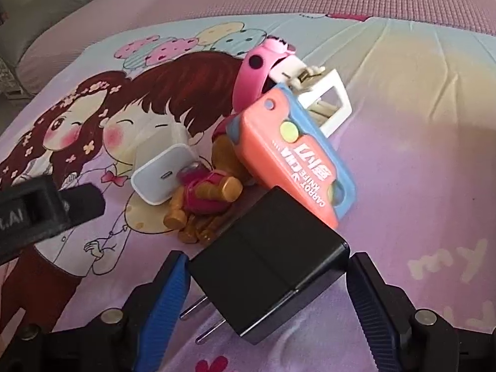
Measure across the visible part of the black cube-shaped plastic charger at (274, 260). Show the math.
Actual size ≈ 4.9 cm
Edge pixels: (218, 311), (319, 220)
Size in pixels = √((319 - 218)² + (311 - 220)²) = 136 px
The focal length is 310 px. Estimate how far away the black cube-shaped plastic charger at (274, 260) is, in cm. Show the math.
Depth = focal length × actual size / size in pixels = 310 × 4.9 / 136 = 11.2 cm
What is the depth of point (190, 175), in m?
0.167
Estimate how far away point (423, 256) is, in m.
0.129
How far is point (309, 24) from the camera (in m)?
0.292
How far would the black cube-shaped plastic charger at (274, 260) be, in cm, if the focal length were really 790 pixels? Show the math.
Depth = focal length × actual size / size in pixels = 790 × 4.9 / 136 = 28.5 cm
